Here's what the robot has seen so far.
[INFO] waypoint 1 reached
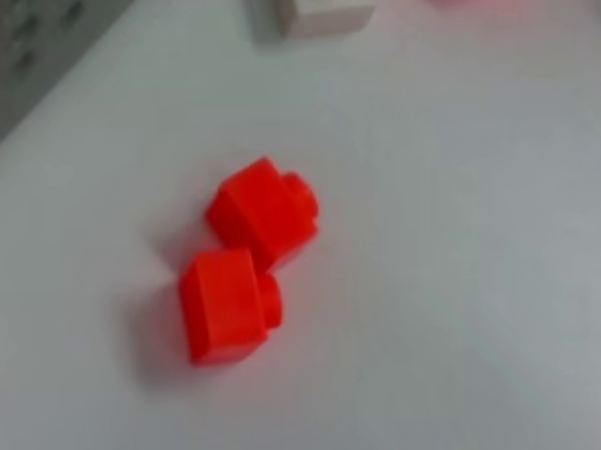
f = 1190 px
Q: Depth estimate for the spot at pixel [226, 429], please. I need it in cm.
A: 19.6 cm
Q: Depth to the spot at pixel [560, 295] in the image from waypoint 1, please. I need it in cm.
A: 21.9 cm
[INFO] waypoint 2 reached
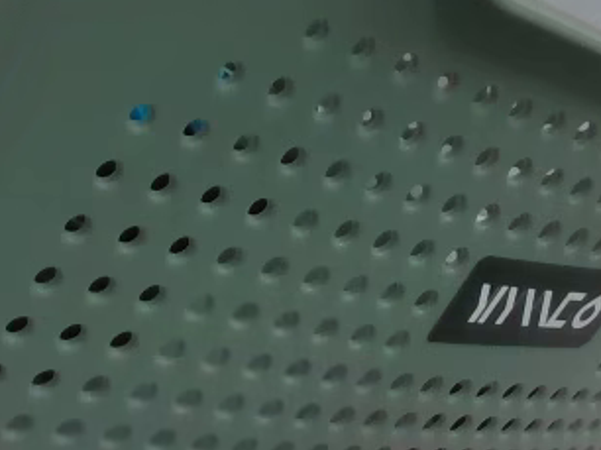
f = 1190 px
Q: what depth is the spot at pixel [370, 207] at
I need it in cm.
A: 20.7 cm
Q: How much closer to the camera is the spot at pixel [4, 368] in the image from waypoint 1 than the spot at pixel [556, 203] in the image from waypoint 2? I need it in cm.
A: 4.7 cm
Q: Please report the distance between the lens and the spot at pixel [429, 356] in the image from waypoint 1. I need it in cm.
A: 20.9 cm
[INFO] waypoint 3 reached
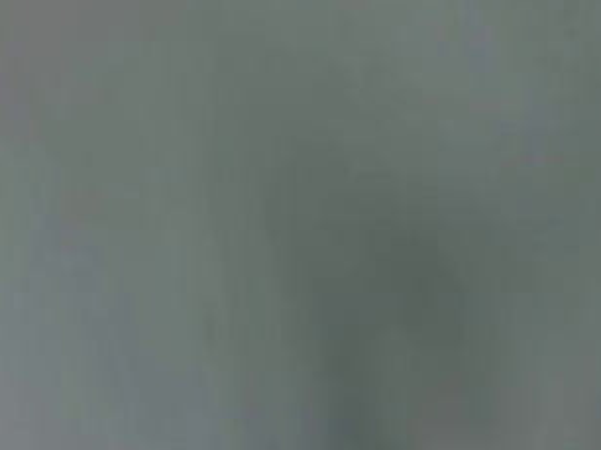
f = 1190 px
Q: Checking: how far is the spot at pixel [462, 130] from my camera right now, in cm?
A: 16.1 cm
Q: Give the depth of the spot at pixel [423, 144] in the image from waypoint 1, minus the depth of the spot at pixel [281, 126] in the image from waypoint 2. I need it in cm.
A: 3.7 cm
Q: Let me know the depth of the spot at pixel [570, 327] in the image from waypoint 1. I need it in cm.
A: 21.8 cm
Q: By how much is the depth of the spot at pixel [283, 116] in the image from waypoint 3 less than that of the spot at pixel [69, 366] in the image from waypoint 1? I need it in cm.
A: 3.8 cm
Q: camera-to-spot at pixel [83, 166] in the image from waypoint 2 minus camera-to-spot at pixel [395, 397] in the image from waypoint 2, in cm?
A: -8.0 cm
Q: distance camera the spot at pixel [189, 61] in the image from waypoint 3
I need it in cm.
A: 14.9 cm
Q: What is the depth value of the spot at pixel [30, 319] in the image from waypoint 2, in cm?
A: 18.3 cm
